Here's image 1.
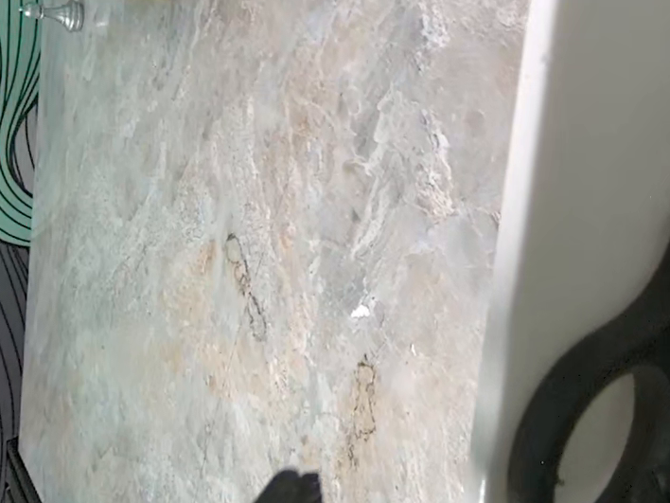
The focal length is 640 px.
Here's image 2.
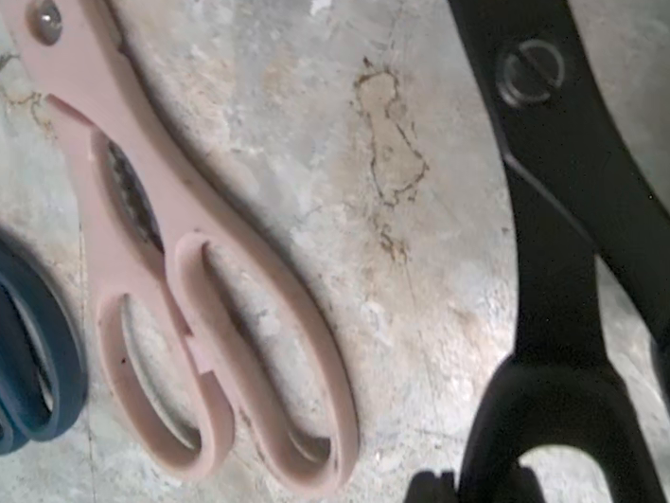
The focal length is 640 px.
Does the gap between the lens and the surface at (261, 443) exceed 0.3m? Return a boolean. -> False
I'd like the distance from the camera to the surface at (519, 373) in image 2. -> 0.095m.
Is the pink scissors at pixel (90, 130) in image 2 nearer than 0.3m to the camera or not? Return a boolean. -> True
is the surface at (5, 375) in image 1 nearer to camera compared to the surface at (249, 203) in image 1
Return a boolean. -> False
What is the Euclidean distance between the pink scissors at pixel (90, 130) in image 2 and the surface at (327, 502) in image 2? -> 0.107m.
